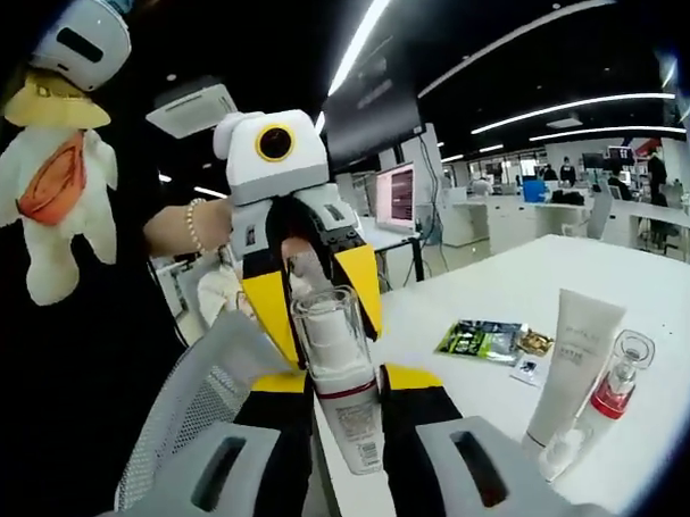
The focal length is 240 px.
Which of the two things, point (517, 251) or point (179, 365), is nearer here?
point (179, 365)

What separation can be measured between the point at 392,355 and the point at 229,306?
2.111 ft

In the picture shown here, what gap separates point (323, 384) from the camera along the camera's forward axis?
0.287ft

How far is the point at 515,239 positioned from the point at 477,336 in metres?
2.590

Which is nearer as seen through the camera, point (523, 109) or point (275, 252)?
point (275, 252)

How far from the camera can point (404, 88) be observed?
0.537 m

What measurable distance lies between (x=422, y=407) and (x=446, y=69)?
3.849 meters

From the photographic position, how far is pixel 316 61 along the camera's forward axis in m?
2.086

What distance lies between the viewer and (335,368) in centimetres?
8.9

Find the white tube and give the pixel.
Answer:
(568, 355)

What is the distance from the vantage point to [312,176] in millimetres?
176

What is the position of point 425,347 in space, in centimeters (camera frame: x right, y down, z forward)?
(14.8, 16.2, 40.3)

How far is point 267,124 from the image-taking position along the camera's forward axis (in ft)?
0.470

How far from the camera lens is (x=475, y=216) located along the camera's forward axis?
349.7cm

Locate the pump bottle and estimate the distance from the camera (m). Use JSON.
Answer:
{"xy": [348, 392], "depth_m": 0.088}

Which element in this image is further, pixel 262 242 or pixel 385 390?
pixel 262 242

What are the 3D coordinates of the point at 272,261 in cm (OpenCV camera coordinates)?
(-3.9, 0.2, 12.4)

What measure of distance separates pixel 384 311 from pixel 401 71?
0.676 m

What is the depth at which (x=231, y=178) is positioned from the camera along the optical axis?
15.5cm

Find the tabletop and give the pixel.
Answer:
(657,330)
